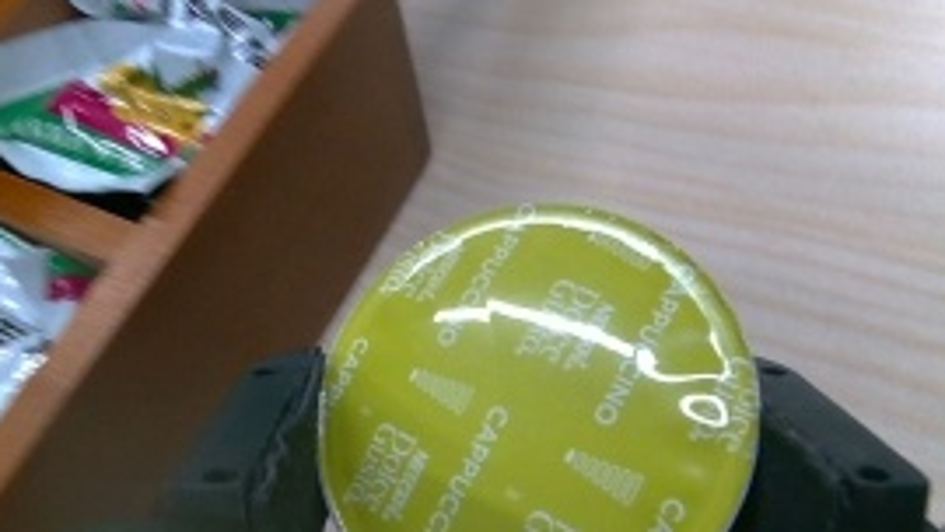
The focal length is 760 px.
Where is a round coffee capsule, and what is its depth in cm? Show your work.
Location: (537, 404)
Opposite edges: (320, 421), (757, 421)
Size in the image = 757 - 320 = 437 px
True size ≈ 4.6 cm
Distance = focal length × true size / size in the image = 760 × 4.6 / 437 = 8.0 cm
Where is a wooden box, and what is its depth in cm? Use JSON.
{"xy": [229, 271], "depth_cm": 12.2}
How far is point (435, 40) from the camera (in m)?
0.192
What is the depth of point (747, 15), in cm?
18.1
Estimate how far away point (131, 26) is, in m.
0.146
